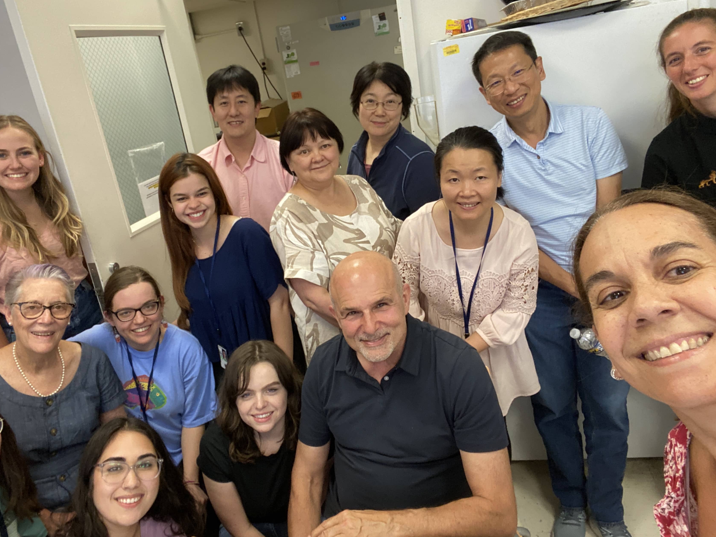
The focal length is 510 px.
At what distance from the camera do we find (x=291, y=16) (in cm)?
503

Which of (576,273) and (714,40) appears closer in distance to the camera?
(576,273)

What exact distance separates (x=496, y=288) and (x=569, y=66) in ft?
3.09

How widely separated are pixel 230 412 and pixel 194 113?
1990mm

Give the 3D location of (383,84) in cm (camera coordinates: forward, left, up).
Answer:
(206, -10, 75)

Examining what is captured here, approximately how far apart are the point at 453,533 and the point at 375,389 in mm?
370

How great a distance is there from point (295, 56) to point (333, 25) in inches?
19.1

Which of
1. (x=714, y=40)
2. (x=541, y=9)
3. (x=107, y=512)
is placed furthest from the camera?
(x=541, y=9)

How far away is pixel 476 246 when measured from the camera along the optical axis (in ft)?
5.28

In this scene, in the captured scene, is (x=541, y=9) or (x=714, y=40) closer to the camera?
(x=714, y=40)

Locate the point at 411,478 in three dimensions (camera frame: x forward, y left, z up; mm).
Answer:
(1361, -137, -541)

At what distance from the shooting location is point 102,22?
2.13 metres

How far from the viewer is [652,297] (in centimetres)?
78

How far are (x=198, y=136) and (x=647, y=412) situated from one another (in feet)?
8.52

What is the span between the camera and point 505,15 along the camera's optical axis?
223 cm

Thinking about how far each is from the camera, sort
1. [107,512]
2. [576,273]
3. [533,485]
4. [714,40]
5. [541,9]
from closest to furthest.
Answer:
[576,273] → [107,512] → [714,40] → [541,9] → [533,485]

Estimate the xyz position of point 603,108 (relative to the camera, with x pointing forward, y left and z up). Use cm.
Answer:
(196, -92, 61)

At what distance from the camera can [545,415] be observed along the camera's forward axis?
6.44 ft

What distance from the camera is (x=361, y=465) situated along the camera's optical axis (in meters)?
1.40

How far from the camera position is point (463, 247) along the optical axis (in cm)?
161

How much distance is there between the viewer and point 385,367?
1.36 metres

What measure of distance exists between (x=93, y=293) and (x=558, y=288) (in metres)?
1.77

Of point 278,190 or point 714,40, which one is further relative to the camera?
point 278,190
